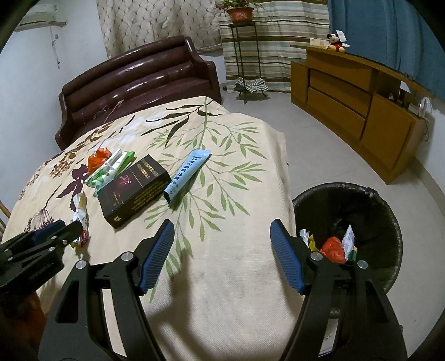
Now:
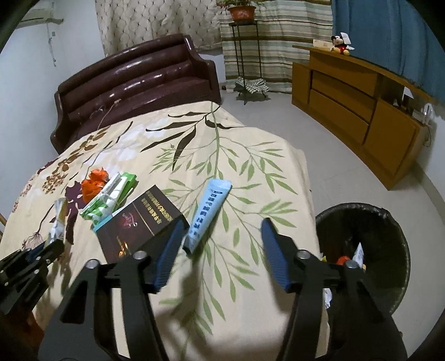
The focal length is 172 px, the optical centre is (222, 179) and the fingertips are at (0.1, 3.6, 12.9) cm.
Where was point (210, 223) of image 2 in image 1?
[189, 179]
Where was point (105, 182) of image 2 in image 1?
[108, 157]
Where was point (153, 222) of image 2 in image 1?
[143, 178]
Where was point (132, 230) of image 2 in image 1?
[126, 186]
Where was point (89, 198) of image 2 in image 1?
[94, 169]
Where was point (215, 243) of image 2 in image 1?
[192, 194]
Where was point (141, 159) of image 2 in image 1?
[139, 141]
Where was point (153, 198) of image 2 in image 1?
[146, 163]
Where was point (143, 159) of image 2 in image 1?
[141, 141]
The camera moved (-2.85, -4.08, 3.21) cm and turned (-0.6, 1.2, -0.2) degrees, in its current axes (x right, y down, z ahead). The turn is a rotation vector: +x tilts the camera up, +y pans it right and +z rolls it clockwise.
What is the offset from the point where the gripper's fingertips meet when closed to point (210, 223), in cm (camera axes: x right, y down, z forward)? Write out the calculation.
Match in image 1: (189, 179)
Lens distortion: small
Corrected for the turn = (189, 179) rotated by (0.6, -1.2, 0.2) degrees = (185, 177)
Disparity in y = 177 - 223 = -46 px
Pixels from centre = 177 - 179 = -2 px
Depth = (focal length × move down - pixels from centre × move ahead) / disparity = (172 × (-4.08) - (-2) × 3.21) / (-46) = (-701.76 - (-6.42)) / (-46) = -695.34 / (-46) = 15.1 cm
Right of the camera = (x - centre x) × depth / focal length = (210 - 222) × 15.1 / 172 = -1.1 cm
Down from the camera = (y - centre y) × depth / focal length = (223 - 179) × 15.1 / 172 = 3.9 cm
Offset = (right, down, depth) - fingertips = (-1.1, 3.9, 15.1) - (0.1, 3.6, 12.9) = (-1.2, 0.3, 2.2) cm
Between the fingers? no
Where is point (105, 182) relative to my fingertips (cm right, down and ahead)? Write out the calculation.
Match in image 1: (108, 157)
Lens distortion: too large to triangulate
Depth ≈ 19.6 cm
Right of the camera ≈ -16.1 cm
Down from the camera ≈ 0.5 cm
Offset = (right, down, depth) - fingertips = (-16.1, 0.5, 19.6) - (0.1, 3.6, 12.9) = (-16.2, -3.1, 6.7) cm
Between the fingers? no
